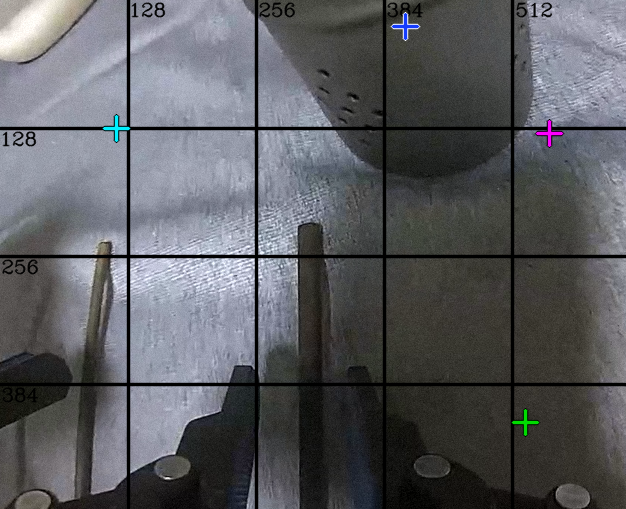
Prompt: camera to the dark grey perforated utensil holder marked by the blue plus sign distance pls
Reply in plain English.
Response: In this image, the depth of the dark grey perforated utensil holder marked by the blue plus sign is roughly 0.088 m.

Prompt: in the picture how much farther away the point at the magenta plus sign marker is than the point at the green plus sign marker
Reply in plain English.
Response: The distance from the camera to the point at the magenta plus sign marker exceeds that to the point at the green plus sign marker by 0.025 m.

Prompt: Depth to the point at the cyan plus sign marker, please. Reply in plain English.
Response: The depth at the point at the cyan plus sign marker is 0.232 m.

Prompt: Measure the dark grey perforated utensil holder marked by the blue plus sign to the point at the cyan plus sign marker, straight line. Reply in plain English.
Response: The actual distance between the dark grey perforated utensil holder marked by the blue plus sign and the point at the cyan plus sign marker is close to 0.193 m.

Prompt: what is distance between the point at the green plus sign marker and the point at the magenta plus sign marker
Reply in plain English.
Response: distance from the point at the green plus sign marker to the point at the magenta plus sign marker is roughly 0.088 m

